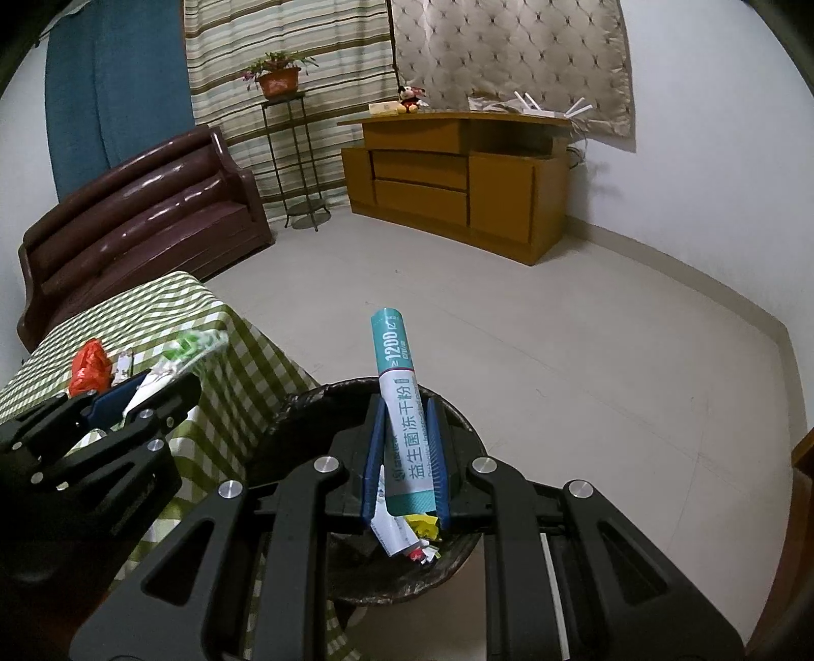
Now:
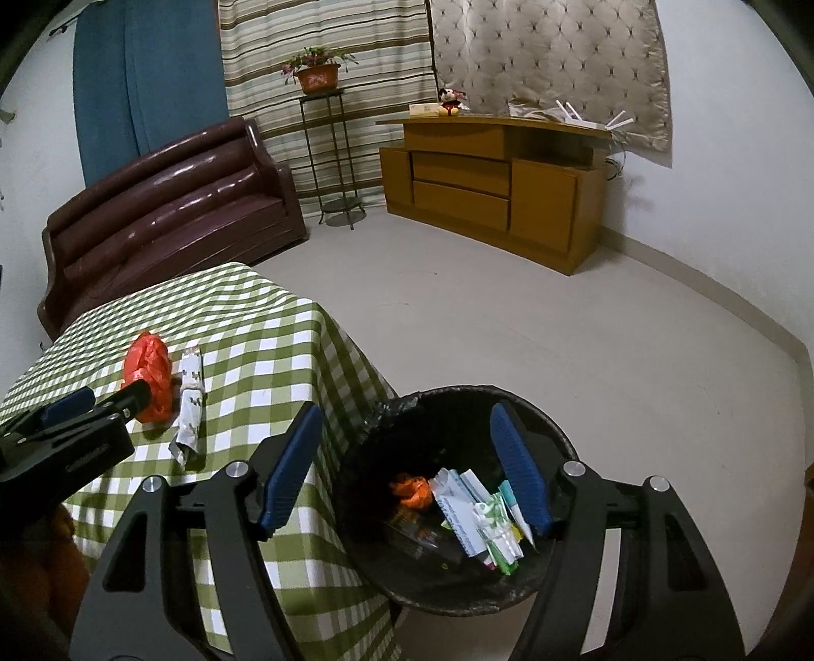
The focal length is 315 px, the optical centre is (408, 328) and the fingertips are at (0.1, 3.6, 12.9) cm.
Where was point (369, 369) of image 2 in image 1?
[287, 365]
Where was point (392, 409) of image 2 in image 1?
[300, 401]
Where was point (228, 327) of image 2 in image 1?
[156, 331]
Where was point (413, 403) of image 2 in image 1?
[320, 395]
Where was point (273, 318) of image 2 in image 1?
[190, 320]
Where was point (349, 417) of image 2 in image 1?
[273, 412]
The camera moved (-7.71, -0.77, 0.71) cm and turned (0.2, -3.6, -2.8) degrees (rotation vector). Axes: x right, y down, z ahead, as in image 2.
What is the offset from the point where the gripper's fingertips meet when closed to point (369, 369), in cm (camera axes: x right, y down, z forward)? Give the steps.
Same point in image 1: (287, 365)
Lens distortion: too large to triangulate
Estimated depth ≈ 34.3 cm
Right of the camera = (x - centre x) × depth / focal length = (369 - 408) × 34.3 / 315 = -4.2 cm
Down from the camera = (y - centre y) × depth / focal length = (369 - 328) × 34.3 / 315 = 4.5 cm
Offset = (right, down, depth) - fingertips = (-4.2, 4.5, 34.3) - (0.1, 3.6, 12.9) = (-4.3, 0.9, 21.4) cm
Between the fingers? no
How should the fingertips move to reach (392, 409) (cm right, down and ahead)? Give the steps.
Same point in image 1: (300, 401)
Lens distortion: too large to triangulate
Estimated depth ≈ 29.5 cm
Right of the camera ≈ -1.5 cm
Down from the camera ≈ 7.8 cm
Offset = (right, down, depth) - fingertips = (-1.5, 7.8, 29.5) - (0.1, 3.6, 12.9) = (-1.6, 4.2, 16.6) cm
Between the fingers? no
